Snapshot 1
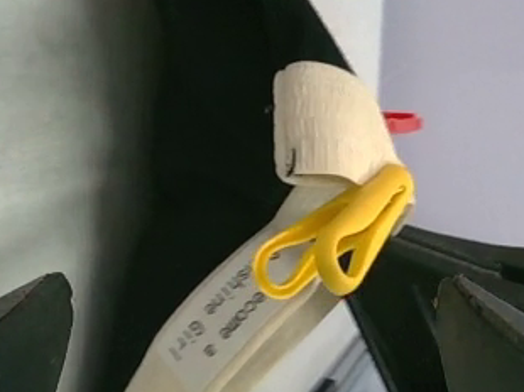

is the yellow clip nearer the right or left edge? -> right
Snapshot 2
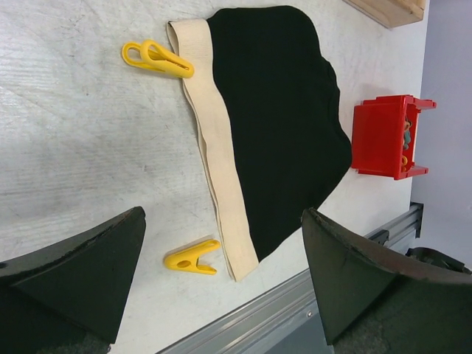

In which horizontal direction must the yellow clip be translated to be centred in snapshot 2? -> right
